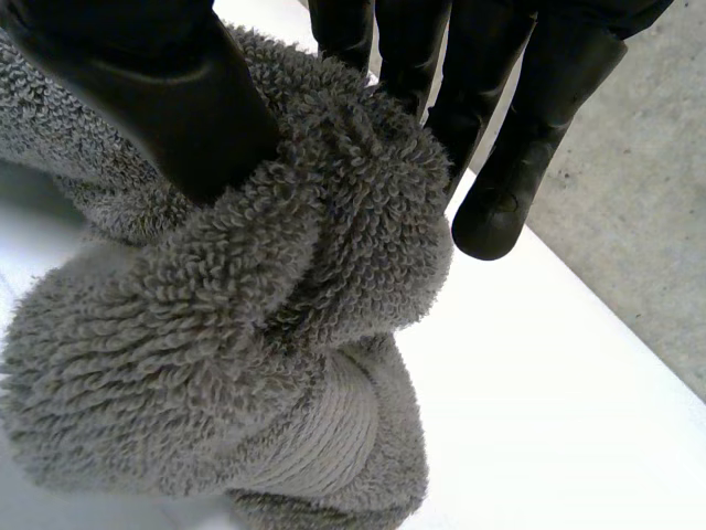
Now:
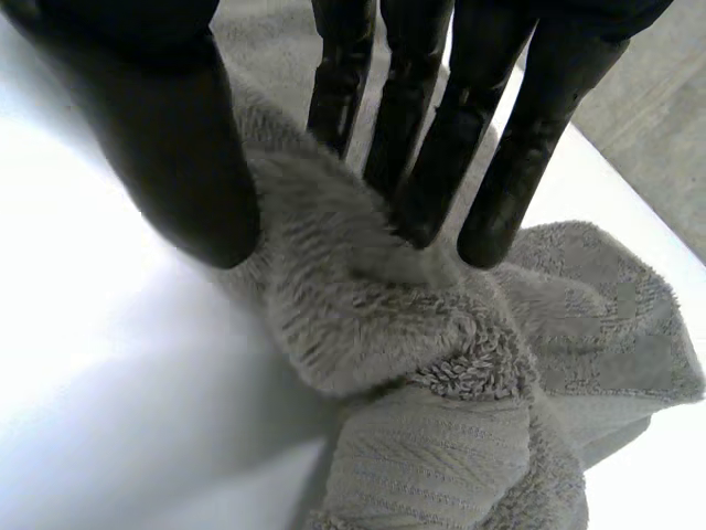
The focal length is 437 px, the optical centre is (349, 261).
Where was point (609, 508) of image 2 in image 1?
[439, 490]
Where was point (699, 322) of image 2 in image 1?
[512, 270]
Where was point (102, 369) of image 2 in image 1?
out of view
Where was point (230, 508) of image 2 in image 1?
out of view
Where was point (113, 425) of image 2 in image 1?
out of view
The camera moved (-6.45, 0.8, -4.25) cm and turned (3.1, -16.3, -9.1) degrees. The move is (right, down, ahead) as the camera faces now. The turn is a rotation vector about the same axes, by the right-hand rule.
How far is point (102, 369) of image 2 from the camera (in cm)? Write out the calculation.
In image 1: out of view, so can't triangulate
Estimated depth ≈ 21.0 cm
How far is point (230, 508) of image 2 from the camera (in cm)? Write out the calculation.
In image 1: out of view, so can't triangulate
Estimated depth ≈ 19.7 cm
